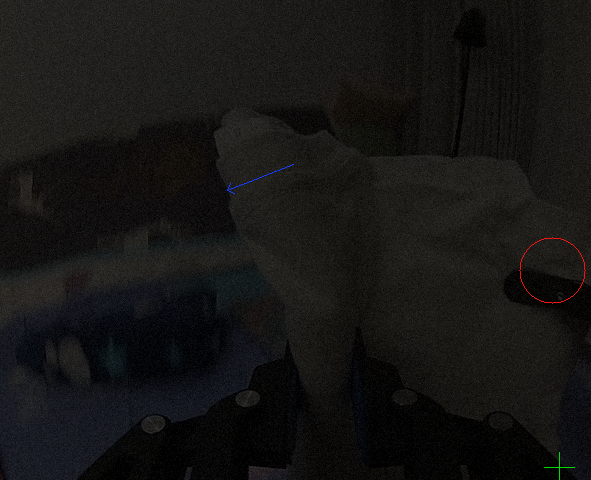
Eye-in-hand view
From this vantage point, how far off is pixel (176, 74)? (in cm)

~110.8cm

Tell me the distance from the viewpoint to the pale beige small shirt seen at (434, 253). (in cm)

~17.1cm

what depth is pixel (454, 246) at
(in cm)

~17.4cm

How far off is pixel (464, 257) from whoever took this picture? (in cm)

~17.3cm

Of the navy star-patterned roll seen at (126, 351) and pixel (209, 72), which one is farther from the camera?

pixel (209, 72)

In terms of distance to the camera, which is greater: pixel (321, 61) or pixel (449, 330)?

pixel (321, 61)

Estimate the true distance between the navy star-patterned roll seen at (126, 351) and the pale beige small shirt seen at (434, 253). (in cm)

~37.8cm

